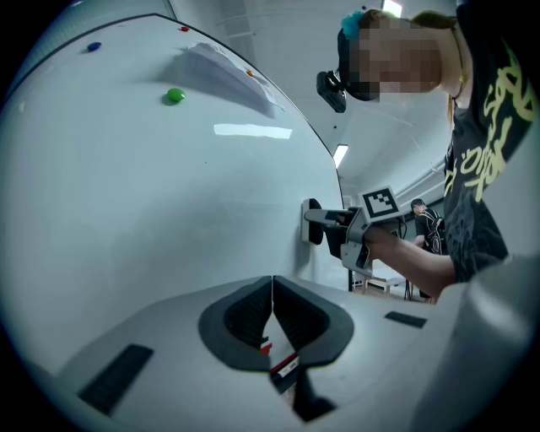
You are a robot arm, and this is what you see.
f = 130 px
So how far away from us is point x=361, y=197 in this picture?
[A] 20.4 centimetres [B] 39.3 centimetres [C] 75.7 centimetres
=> A
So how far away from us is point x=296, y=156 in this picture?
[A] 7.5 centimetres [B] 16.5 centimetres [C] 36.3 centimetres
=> C
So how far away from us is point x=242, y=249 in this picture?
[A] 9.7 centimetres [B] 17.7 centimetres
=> B
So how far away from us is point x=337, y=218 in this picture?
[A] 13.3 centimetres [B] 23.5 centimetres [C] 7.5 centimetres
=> B
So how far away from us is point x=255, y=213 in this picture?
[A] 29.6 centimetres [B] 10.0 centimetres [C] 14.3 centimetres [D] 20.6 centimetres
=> D
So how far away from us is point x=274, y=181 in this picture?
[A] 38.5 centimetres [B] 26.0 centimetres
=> B
